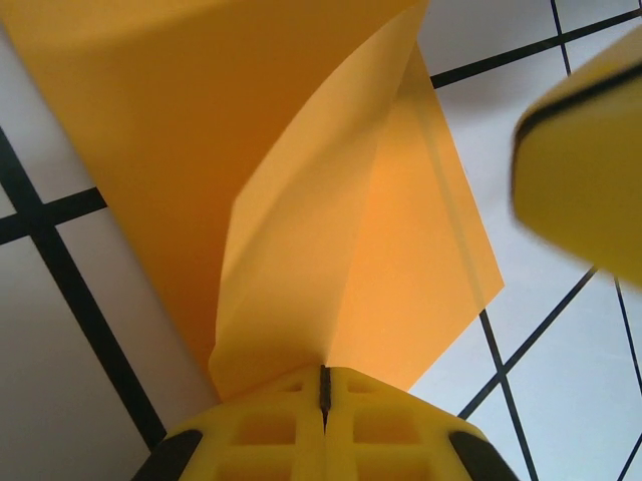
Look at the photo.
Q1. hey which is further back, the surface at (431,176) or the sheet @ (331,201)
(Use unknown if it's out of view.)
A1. Farther: the surface at (431,176)

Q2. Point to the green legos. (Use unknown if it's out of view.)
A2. unknown

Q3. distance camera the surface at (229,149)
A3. Estimated at 8.4 cm.

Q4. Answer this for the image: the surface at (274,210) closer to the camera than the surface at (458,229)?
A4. yes

